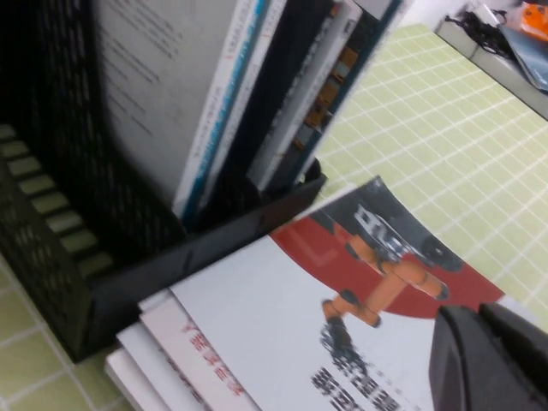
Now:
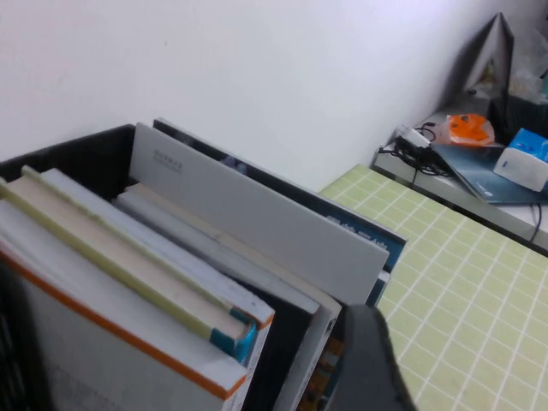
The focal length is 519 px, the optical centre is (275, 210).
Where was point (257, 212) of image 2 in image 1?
out of view
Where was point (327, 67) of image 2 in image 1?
out of view
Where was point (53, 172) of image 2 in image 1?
out of view
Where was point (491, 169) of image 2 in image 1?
out of view
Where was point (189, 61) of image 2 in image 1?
out of view
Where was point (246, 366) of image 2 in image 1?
[266, 5]
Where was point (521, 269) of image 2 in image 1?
out of view
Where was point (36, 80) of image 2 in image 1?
out of view
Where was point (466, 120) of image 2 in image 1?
[542, 11]
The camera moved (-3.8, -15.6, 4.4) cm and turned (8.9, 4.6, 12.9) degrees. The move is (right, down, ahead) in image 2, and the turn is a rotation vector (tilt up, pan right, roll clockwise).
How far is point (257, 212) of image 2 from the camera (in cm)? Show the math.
Match in image 1: out of view, so can't triangulate
Estimated depth: about 36.6 cm
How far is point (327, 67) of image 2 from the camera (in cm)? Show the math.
Match in image 1: out of view, so can't triangulate
Estimated depth: about 70.7 cm
